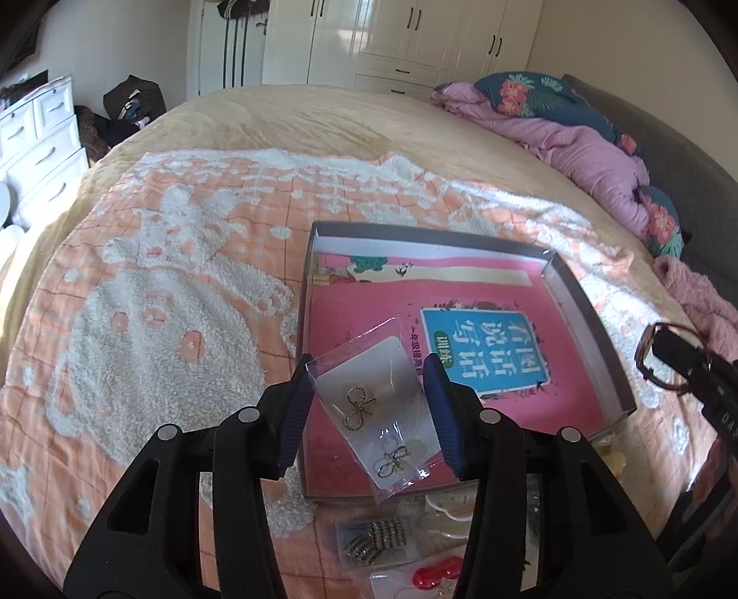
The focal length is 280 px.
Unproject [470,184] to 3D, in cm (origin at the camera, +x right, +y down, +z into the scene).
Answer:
(19.3, -20.8, 48.9)

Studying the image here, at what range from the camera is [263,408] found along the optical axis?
0.082 metres

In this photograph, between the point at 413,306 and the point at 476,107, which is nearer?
the point at 413,306

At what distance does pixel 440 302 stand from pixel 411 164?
0.274 metres

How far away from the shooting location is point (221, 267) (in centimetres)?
24.3

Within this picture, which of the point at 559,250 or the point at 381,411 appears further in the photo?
the point at 559,250

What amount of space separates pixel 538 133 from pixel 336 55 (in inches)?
72.40

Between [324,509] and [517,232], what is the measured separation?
436 millimetres

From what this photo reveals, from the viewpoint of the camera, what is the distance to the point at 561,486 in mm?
46

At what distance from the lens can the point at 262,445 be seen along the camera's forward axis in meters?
0.067

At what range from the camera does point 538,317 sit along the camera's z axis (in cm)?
27.5

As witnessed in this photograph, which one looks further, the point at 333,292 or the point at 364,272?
the point at 364,272

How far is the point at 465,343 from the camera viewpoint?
0.234 metres

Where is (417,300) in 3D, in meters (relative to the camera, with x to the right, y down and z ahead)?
(0.044, 0.006, 0.258)

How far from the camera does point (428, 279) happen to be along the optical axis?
281mm

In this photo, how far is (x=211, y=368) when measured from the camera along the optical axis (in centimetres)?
18.2

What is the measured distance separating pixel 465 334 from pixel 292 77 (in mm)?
2592

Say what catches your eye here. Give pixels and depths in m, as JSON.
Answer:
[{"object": "earring packet", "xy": [378, 409], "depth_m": 0.109}]
